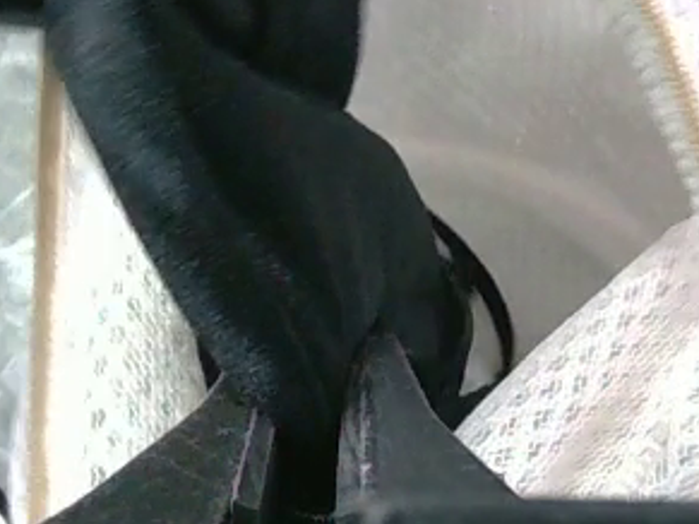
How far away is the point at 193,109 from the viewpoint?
10.7 centimetres

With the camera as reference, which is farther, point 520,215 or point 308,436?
point 520,215

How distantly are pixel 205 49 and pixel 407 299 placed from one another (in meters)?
0.048

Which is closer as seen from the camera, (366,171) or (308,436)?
(308,436)

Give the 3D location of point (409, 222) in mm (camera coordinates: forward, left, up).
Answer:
(142, -8, 5)

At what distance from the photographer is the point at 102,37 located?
0.106 m

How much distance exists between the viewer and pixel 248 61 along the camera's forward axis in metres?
0.116

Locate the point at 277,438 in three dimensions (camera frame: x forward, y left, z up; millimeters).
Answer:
(105, 7, -17)

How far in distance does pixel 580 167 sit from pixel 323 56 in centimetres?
16.8

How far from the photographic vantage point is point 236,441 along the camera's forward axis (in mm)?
100

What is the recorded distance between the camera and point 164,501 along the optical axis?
8.5 centimetres

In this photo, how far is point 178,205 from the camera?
0.107 m

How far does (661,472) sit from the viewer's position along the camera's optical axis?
15.1 centimetres

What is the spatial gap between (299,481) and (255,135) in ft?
0.131

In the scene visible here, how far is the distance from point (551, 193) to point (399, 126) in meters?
0.050

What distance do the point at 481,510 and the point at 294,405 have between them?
7.6cm

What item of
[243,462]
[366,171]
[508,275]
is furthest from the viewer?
[508,275]

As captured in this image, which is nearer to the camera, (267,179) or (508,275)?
(267,179)

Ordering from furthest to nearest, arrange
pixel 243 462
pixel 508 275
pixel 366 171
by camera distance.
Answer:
pixel 508 275 → pixel 366 171 → pixel 243 462

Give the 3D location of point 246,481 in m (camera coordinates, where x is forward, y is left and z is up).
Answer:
(0.090, 0.009, -0.019)

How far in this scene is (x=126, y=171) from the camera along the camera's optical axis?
4.19 inches

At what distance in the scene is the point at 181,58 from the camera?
4.23 inches
